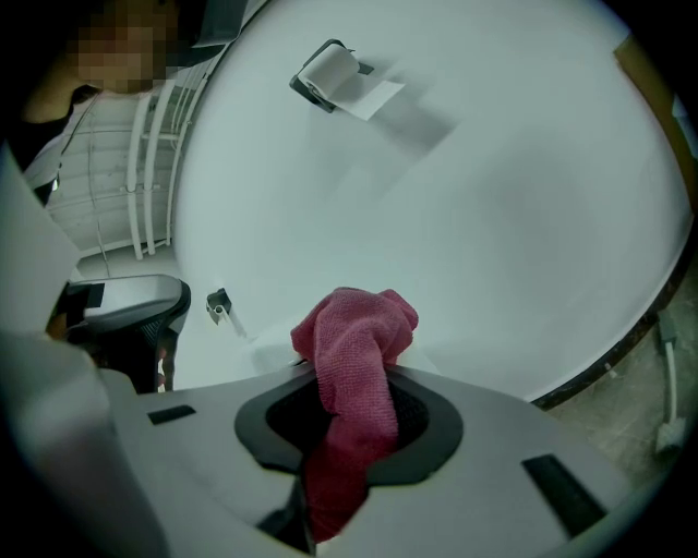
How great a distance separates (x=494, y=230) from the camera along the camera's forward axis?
0.758 feet

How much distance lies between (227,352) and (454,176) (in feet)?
5.58

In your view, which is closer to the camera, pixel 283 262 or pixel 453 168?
pixel 453 168

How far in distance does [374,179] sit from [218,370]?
6.668 ft

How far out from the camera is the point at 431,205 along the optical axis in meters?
0.28

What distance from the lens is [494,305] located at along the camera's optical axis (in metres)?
0.26

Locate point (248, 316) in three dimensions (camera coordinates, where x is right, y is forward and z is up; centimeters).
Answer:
(-50.8, 72.4, -17.2)

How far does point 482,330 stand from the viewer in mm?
278

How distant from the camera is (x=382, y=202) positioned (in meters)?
0.32

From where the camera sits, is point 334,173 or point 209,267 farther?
point 209,267

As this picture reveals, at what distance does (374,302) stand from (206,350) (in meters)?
2.12

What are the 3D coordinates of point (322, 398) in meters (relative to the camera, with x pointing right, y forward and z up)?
(-0.015, 0.075, -0.061)

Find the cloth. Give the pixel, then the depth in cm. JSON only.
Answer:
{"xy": [356, 326], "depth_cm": 9.4}

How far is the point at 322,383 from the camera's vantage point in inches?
2.98

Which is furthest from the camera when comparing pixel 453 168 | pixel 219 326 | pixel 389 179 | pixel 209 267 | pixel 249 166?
pixel 219 326

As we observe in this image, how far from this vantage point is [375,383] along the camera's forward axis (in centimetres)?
7.3

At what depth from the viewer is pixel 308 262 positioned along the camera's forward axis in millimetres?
451

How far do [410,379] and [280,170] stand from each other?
1.864 ft
